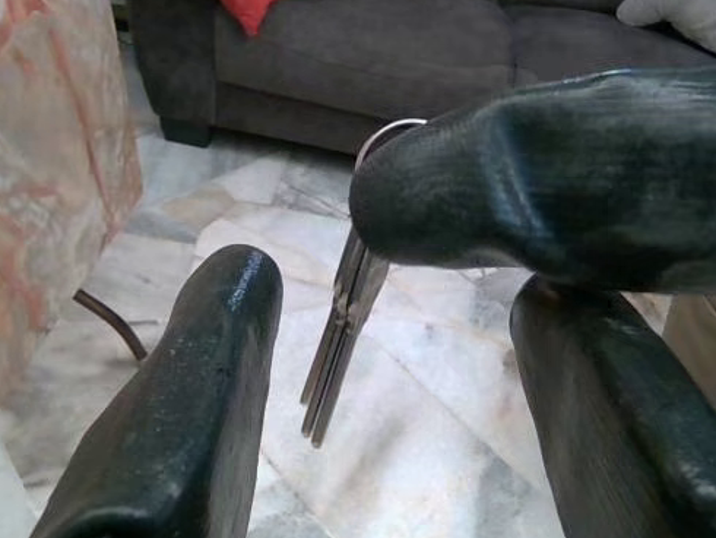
Looking through the camera, the surface at column 469, row 183 is about 74 mm away.
Looking through the camera, the surface at column 154, row 296 is about 1123 mm away.
The depth at the surface at column 76, row 124 is 776 mm.
The 3D distance between the surface at column 361, row 316 and the surface at column 586, row 319 comes to 44 mm.
Of the two, the surface at column 27, row 439 and the surface at column 586, row 319, the farther is the surface at column 27, row 439.
